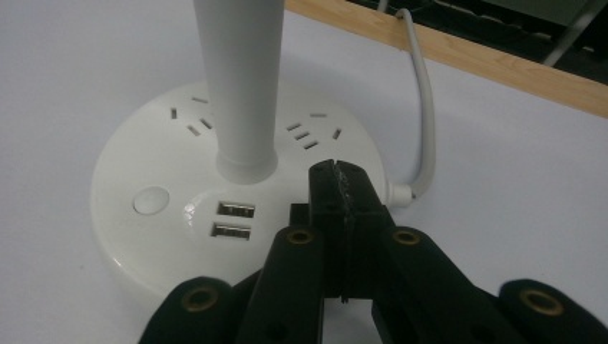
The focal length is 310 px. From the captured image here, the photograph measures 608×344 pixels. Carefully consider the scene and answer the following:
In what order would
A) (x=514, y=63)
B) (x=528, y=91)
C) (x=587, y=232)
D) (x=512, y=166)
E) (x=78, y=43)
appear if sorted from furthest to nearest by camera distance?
1. (x=514, y=63)
2. (x=528, y=91)
3. (x=78, y=43)
4. (x=512, y=166)
5. (x=587, y=232)

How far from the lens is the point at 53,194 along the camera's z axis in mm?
141

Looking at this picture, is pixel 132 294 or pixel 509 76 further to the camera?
pixel 509 76

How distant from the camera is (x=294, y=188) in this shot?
0.398 ft

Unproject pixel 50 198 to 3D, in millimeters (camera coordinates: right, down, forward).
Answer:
(-114, 12, 140)

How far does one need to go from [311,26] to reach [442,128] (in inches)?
5.42

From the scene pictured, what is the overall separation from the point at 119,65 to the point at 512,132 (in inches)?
10.36

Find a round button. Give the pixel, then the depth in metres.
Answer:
(151, 199), 0.112 metres

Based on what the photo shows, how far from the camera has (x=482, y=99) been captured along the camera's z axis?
0.226 meters

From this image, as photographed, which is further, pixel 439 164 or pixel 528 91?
pixel 528 91

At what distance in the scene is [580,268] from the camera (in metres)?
0.152

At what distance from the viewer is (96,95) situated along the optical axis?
182 mm

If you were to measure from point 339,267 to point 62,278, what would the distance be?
0.112 meters

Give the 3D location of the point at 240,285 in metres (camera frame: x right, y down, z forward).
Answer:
(-0.013, 0.024, 0.066)

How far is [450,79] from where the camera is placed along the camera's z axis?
0.235 metres

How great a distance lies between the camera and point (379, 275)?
75 mm

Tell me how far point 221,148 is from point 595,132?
0.855 feet

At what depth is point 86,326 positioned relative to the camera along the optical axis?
0.367 feet
